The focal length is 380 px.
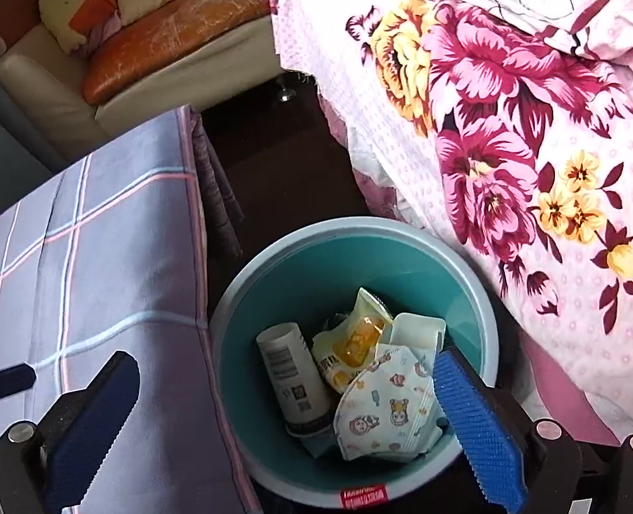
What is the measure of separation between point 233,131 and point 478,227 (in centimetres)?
109.4

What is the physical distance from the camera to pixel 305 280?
0.37 metres

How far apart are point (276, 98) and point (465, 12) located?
1.09 m

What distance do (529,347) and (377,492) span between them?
156 millimetres

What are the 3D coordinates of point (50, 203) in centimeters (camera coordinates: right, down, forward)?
(-35.1, -7.0, 40.3)

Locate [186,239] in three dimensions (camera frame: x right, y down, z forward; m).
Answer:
(-0.116, -0.016, 0.322)

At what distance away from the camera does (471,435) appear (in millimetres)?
84

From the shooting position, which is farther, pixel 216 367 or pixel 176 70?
pixel 176 70

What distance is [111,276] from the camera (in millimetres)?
295

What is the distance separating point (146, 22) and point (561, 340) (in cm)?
137.7

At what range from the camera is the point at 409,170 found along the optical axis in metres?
0.38

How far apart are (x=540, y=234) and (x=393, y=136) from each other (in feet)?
0.71

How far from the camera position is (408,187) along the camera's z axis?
38.9 cm

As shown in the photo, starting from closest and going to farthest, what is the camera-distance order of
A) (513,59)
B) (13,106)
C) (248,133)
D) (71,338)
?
(513,59) < (71,338) < (13,106) < (248,133)

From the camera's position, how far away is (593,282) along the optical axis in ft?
0.53

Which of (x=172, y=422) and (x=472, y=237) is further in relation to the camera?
(x=472, y=237)

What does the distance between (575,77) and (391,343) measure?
274 millimetres

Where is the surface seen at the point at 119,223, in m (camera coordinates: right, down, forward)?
(-0.194, -0.033, 0.333)

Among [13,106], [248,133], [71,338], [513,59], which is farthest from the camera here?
[248,133]

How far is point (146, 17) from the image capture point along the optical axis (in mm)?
1043

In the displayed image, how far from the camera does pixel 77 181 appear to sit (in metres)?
0.41

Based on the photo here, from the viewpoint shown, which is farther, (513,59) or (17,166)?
(17,166)

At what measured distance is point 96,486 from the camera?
197mm
